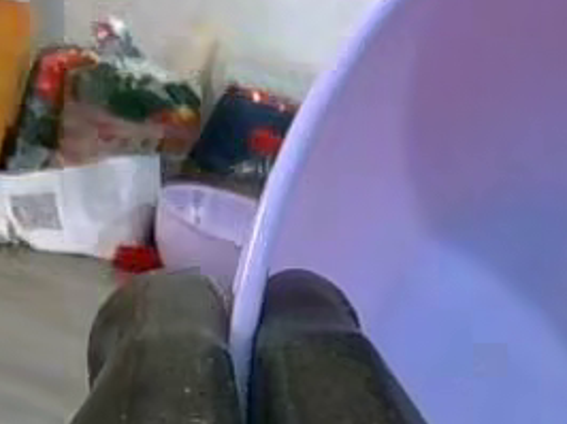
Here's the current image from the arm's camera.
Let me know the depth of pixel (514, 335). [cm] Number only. 14
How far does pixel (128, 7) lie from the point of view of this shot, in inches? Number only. 30
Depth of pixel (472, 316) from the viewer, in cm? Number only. 14
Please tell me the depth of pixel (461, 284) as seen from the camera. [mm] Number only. 134
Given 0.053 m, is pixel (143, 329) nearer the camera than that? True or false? false
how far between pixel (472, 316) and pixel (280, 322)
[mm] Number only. 62
